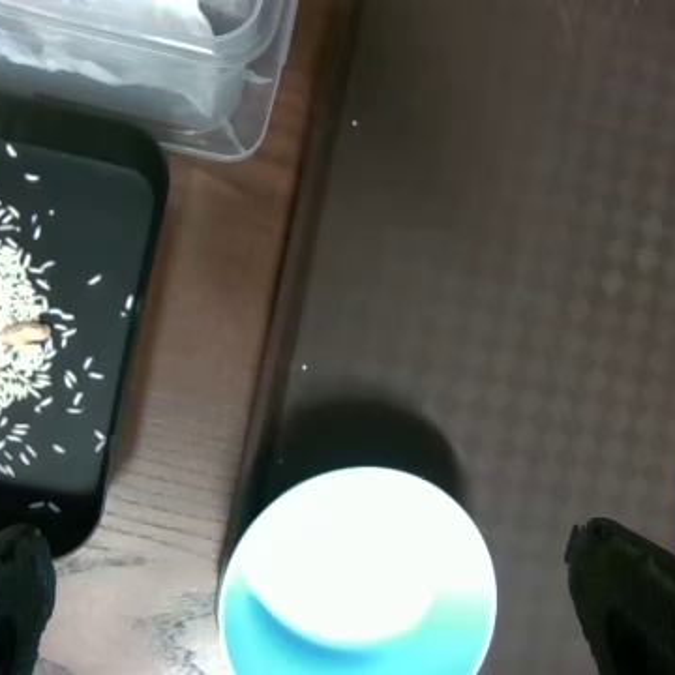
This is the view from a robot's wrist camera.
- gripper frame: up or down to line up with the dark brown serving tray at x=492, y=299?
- Down.
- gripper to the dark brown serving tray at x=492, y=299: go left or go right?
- Right.
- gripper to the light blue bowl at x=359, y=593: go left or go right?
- Right.
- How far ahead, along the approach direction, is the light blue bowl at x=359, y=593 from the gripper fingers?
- 14.1 cm.
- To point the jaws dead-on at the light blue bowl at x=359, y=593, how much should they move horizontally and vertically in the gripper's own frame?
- 2.6 cm right; 17.0 cm down.
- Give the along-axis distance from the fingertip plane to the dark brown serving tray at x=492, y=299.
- 22.4 cm.
